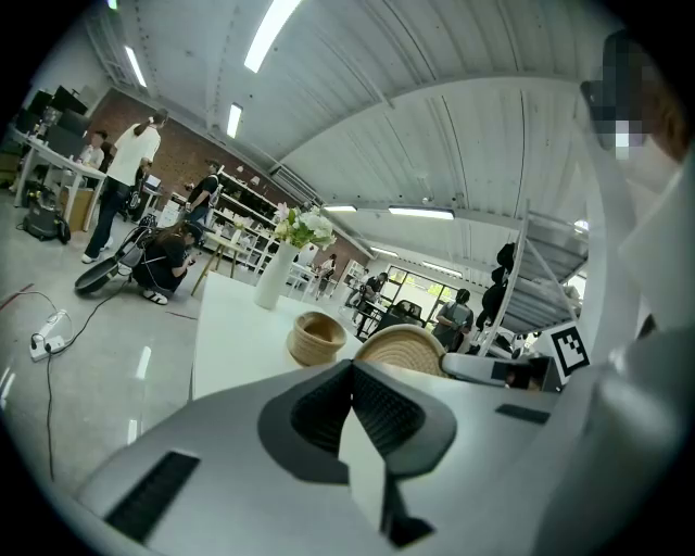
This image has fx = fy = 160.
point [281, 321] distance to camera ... 0.50 metres
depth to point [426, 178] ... 1.83 metres
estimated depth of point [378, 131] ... 1.71 metres
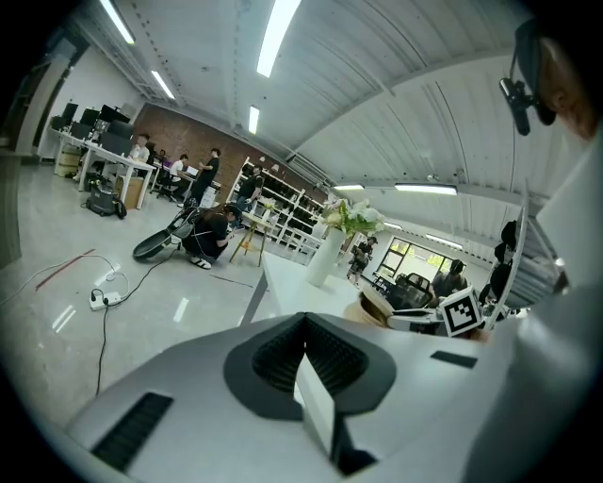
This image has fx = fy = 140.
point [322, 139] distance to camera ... 2.75 metres
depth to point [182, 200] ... 3.28 metres
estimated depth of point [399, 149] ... 1.89 metres
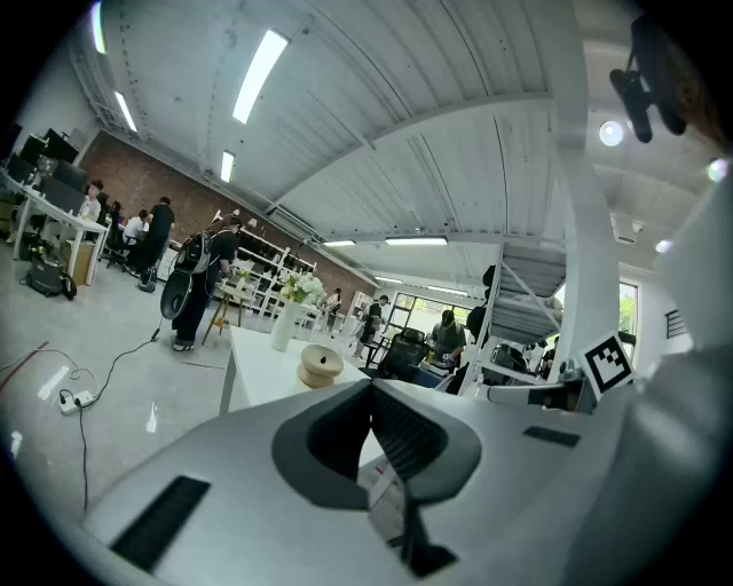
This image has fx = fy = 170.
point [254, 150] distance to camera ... 2.11 metres
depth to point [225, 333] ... 2.14 metres
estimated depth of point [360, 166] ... 2.08 metres
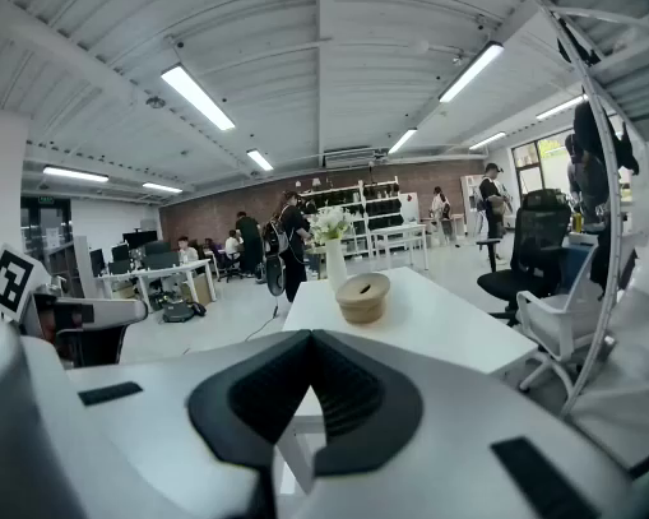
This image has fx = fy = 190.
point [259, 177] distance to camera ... 4.48 metres
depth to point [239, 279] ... 4.33 metres
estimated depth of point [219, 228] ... 4.61 metres
